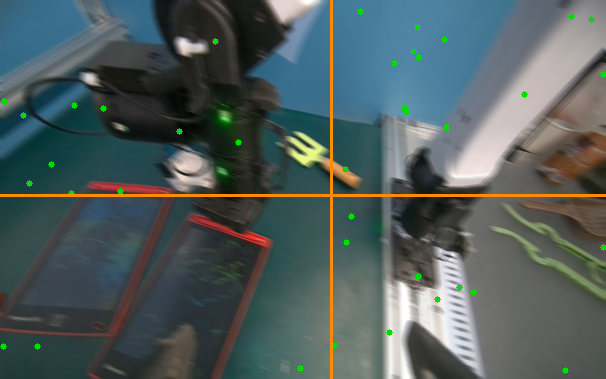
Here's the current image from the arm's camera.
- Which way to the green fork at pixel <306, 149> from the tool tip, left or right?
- right
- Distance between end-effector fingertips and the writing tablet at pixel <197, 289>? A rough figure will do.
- 26 cm
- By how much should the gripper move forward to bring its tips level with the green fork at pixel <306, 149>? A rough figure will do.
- 39 cm
